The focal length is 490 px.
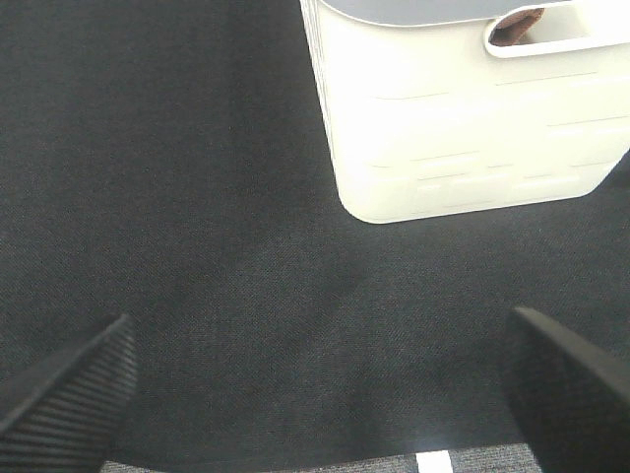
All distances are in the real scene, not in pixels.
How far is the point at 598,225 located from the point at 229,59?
0.366 m

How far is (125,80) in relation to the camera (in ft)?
1.610

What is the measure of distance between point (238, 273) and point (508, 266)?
200 millimetres

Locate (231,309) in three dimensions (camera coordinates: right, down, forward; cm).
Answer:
(-6.0, 6.5, 35.5)

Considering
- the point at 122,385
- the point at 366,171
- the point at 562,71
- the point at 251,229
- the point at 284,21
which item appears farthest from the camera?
the point at 284,21

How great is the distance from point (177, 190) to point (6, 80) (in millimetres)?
243

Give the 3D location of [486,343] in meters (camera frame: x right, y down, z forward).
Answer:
(0.116, 0.083, 0.334)

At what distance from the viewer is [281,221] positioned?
39.4 centimetres

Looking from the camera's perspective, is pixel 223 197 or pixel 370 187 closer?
pixel 370 187

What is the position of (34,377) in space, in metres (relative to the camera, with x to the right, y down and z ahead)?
(-0.045, 0.025, 0.080)

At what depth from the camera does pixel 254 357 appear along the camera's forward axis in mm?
336

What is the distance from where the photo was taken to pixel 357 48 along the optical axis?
0.797 feet

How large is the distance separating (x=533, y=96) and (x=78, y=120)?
0.391 meters

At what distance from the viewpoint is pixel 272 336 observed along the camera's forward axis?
0.343m

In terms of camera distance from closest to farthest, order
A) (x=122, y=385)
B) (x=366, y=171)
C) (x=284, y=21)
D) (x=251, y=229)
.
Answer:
(x=122, y=385) < (x=366, y=171) < (x=251, y=229) < (x=284, y=21)

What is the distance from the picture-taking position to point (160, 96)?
477 mm

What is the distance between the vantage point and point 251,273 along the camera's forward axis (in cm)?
37.0

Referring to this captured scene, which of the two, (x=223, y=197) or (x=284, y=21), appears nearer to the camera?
(x=223, y=197)

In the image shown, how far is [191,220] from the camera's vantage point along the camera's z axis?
1.306 feet

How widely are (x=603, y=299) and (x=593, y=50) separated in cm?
18.1

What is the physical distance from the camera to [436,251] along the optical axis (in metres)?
0.373

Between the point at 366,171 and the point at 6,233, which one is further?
the point at 6,233

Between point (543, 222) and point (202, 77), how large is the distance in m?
0.338
